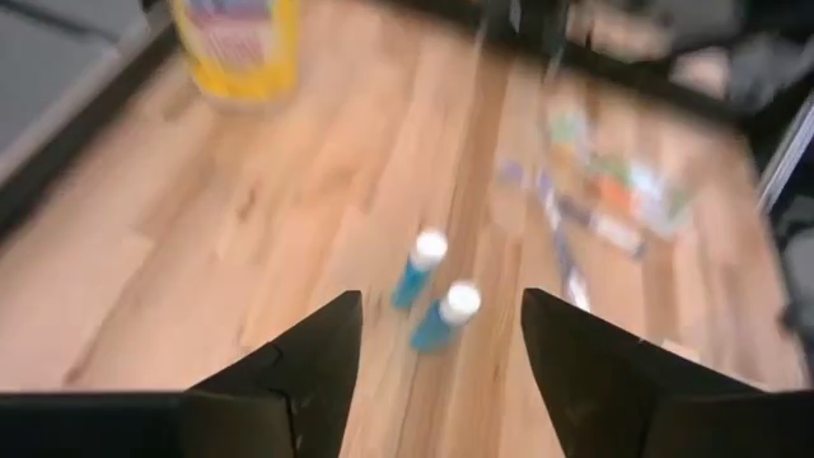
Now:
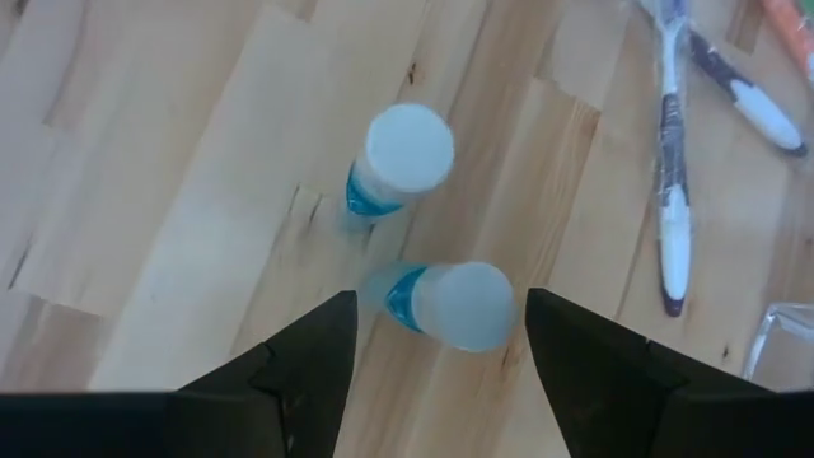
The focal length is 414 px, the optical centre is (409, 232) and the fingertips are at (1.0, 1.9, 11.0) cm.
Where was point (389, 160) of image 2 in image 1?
[423, 248]
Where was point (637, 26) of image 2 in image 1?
[531, 199]
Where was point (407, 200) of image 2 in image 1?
[434, 266]
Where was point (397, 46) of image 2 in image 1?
[411, 215]
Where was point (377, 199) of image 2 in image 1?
[416, 267]
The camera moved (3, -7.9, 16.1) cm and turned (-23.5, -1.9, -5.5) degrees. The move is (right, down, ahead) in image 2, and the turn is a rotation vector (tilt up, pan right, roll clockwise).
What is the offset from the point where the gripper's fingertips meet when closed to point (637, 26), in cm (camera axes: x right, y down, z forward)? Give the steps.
Match in image 1: (531, 199)
Lens distortion: small
Corrected for the turn = (531, 199) rotated by (23.5, 1.9, 5.5) degrees = (574, 25)
Parallax in x = 574 - 637 = -63 px
Pixels from centre = 574 - 409 = 165 px
Depth = (focal length × move right - pixels from centre × move ahead) / parallax = (414 × 3 - 165 × 16.1) / (-63) = (1242 - 2656.5) / (-63) = -1414.5 / (-63) = 22.5 cm
Right of the camera ≈ 12.6 cm
Down from the camera ≈ -11.4 cm
From the fingertips = (right, down, depth) - fingertips = (12.6, -11.4, 22.5) - (1.0, 1.9, 11.0) = (11.6, -13.3, 11.5) cm
Between the fingers? no
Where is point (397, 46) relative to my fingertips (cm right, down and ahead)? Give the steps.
Match in image 1: (411, 215)
Lens distortion: small
Corrected for the turn = (411, 215) rotated by (23.5, 1.9, 5.5) degrees = (437, 33)
Parallax in x = 437 - 397 = 40 px
Pixels from centre = 437 - 409 = 28 px
Depth = (focal length × move right - pixels from centre × move ahead) / parallax = (414 × 3 - 28 × 16.1) / 40 = (1242 - 450.8) / 40 = 791.2 / 40 = 19.8 cm
Right of the camera = (x - centre x) × depth / focal length = (397 - 409) × 19.8 / 414 = -0.6 cm
Down from the camera = (y - centre y) × depth / focal length = (46 - 232) × 19.8 / 414 = -8.9 cm
From the fingertips = (right, down, depth) - fingertips = (-0.6, -8.9, 19.8) - (1.0, 1.9, 11.0) = (-1.6, -10.8, 8.8) cm
Between the fingers? no
